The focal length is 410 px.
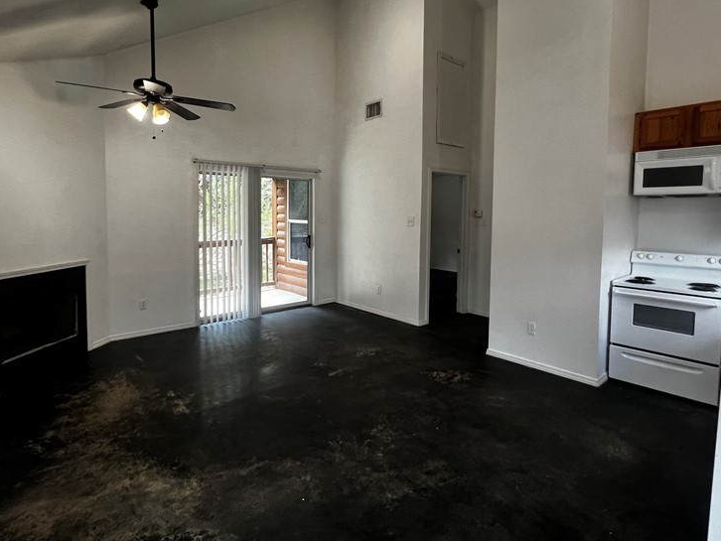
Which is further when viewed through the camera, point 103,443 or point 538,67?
point 538,67

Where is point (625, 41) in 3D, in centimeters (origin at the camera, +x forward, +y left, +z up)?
(334, -227, 198)

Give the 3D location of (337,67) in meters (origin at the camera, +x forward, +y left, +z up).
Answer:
(6.13, 0.37, 3.20)

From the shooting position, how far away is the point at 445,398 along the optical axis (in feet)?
11.2

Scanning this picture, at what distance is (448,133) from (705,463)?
4.19 m

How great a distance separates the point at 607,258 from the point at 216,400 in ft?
11.4

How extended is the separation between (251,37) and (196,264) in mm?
3108

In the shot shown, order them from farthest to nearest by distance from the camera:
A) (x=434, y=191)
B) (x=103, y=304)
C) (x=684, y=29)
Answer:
(x=434, y=191) → (x=103, y=304) → (x=684, y=29)

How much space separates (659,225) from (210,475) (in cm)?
429

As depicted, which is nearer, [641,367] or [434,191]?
[641,367]

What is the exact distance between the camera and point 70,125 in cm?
386

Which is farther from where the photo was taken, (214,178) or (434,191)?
(434,191)

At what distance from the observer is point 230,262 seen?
5508mm

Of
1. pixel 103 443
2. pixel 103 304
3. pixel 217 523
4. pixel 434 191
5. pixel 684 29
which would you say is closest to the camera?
pixel 217 523

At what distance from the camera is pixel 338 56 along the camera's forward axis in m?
6.09

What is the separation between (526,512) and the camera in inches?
85.9

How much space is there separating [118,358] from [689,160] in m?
5.54

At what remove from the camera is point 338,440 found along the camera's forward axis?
9.28 ft

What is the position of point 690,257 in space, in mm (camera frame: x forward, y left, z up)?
(3670, -2986, 133)

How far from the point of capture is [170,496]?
2.29 m

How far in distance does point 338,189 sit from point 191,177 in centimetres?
223

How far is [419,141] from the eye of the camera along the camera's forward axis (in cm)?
502

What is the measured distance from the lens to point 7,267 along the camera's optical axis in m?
3.50
